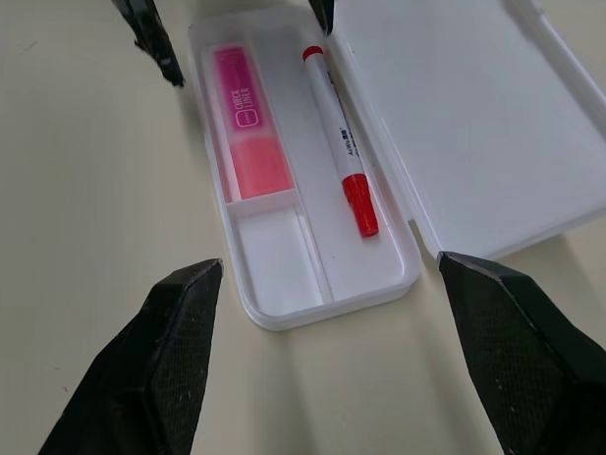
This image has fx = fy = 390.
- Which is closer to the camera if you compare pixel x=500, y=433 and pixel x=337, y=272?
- Pixel x=500, y=433.
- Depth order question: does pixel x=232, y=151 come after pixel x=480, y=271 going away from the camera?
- Yes.
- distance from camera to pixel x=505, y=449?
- Approximately 7.4 cm.
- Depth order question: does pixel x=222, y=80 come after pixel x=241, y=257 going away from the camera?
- Yes.
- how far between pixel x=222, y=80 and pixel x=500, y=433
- Approximately 21.0 cm.
